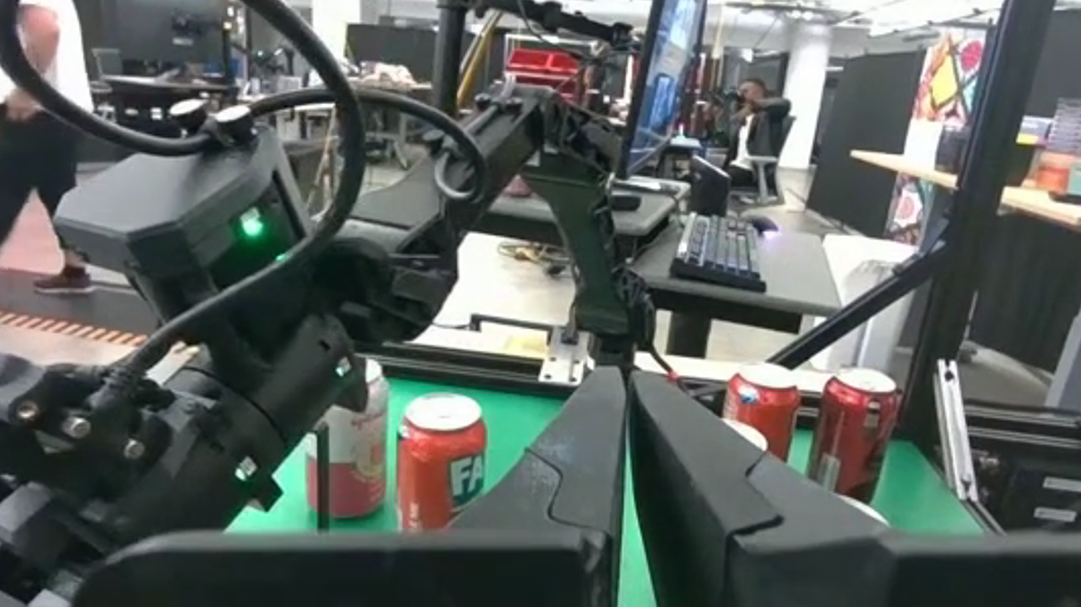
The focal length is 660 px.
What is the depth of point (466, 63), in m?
1.228
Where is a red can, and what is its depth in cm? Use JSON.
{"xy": [441, 431], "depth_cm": 45.7}
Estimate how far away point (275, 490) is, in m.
0.269
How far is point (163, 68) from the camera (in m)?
3.746
